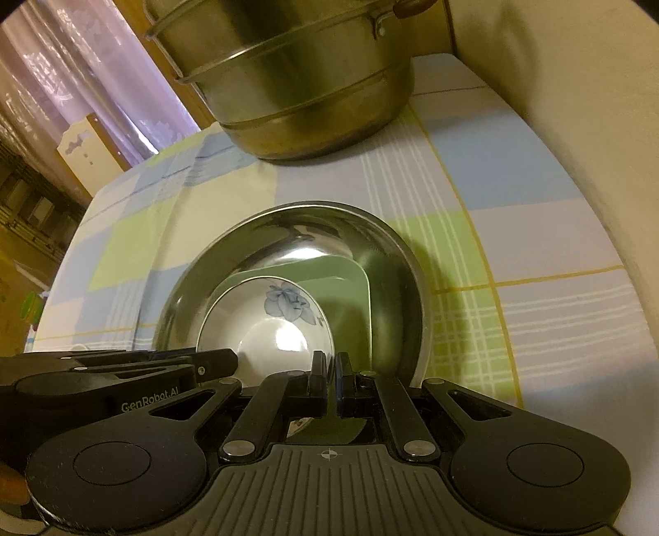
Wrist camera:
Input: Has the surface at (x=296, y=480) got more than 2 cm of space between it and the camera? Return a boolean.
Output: true
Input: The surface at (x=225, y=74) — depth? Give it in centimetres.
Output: 23.6
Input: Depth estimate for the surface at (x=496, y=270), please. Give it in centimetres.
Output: 19.5
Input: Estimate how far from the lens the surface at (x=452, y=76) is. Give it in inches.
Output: 13.6
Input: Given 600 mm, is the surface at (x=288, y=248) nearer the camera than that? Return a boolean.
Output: true
